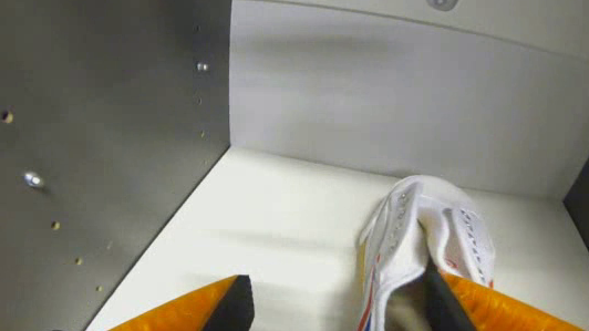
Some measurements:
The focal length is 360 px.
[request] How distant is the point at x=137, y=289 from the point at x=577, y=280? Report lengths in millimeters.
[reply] 298 mm
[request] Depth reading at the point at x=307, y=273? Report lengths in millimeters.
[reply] 214 mm
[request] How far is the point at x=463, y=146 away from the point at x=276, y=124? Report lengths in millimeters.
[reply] 161 mm
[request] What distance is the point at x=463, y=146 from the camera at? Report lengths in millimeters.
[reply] 278 mm
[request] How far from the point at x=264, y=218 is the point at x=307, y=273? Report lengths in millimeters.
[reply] 60 mm
